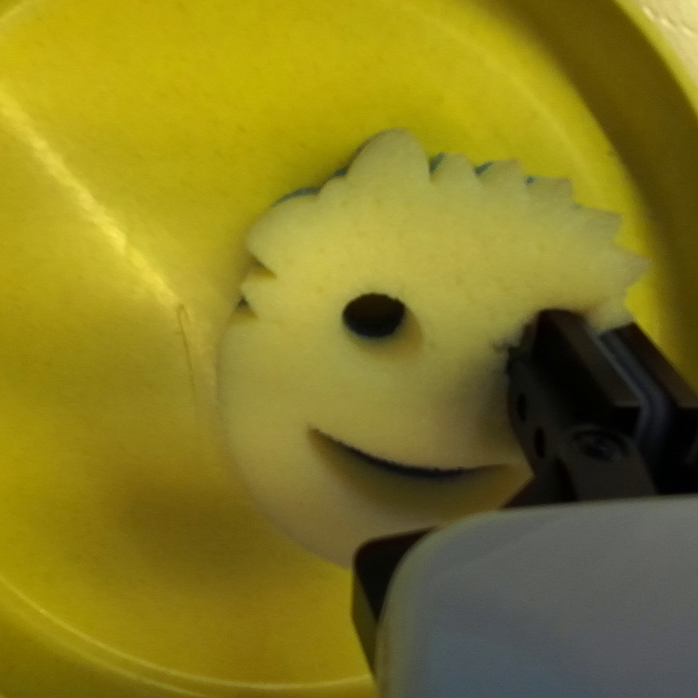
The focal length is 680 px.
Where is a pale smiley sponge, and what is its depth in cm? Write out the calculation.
Pixel: (415, 255)
Edge pixels: (279, 526), (513, 161)
Apparent size = √((513 − 279)² + (526 − 161)²) = 434 px
Real size ≈ 10.1 cm
Distance = focal length × real size / apparent size = 680 × 10.1 / 434 = 15.8 cm
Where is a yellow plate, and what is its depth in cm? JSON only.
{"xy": [41, 148], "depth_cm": 17.5}
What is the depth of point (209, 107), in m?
0.171
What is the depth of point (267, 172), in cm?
17.6
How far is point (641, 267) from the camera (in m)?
0.141
